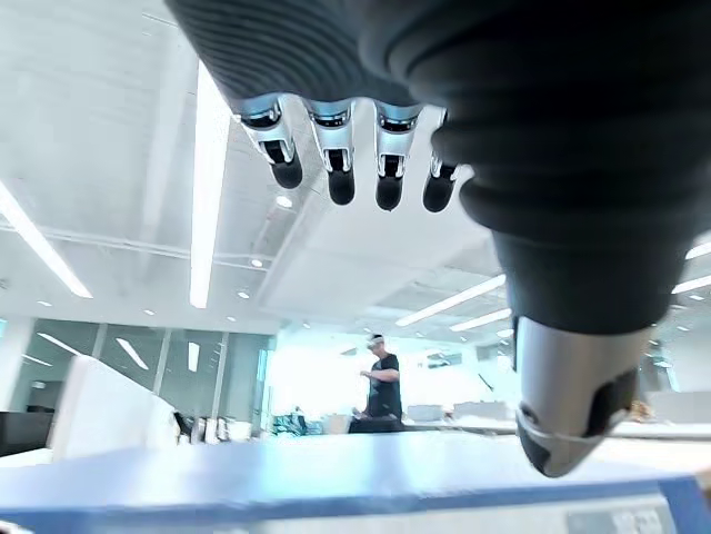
The distance from the camera to the surface at (497, 144) is 6.2 centimeters.
As far as I can tell, the surface at (650, 246) is 6.3 centimeters from the camera.
The surface at (533, 141) appears at a camera distance of 5.8 centimeters.
In the real scene, the surface at (482, 217) and the surface at (650, 246) are separated by 3.0 centimeters, point to point.
Seen from the camera, the surface at (573, 317) lies at a depth of 7.4 centimeters.
Between the surface at (589, 412) and the surface at (300, 20), the one more in the foreground is the surface at (300, 20).
